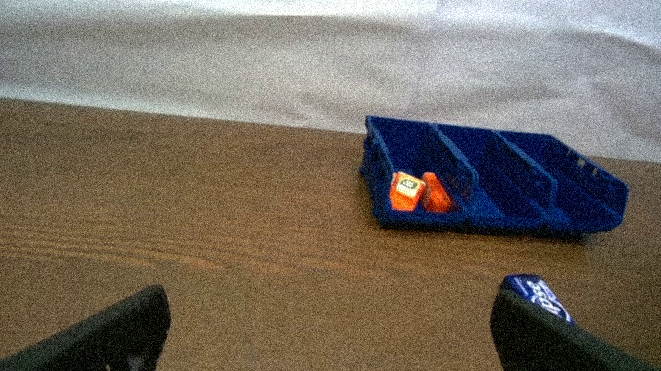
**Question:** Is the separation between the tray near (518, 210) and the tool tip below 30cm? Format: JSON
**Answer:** {"answer": false}

